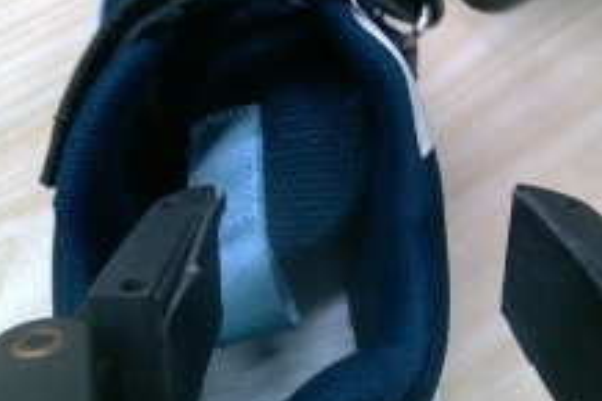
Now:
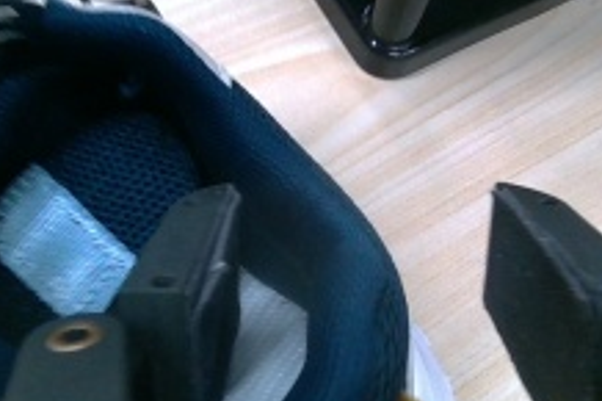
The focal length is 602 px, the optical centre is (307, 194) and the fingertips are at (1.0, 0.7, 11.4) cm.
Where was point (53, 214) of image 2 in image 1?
[242, 152]
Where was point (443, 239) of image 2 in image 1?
[552, 156]
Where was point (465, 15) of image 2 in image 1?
out of view
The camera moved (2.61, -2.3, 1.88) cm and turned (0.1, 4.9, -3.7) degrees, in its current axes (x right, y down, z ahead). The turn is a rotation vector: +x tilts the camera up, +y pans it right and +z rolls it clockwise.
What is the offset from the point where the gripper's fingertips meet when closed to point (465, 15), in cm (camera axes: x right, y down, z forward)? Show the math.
In image 1: out of view, so can't triangulate
Depth ≈ 20.2 cm
Right of the camera = (x - centre x) × depth / focal length = (465 - 307) × 20.2 / 602 = 5.3 cm
Down from the camera = (y - centre y) × depth / focal length = (15 - 194) × 20.2 / 602 = -6.0 cm
From the fingertips = (right, down, depth) - fingertips = (5.3, -6.0, 20.2) - (1.0, 0.7, 11.4) = (4.3, -6.7, 8.8) cm
Would the fingertips close on that exact spot? no
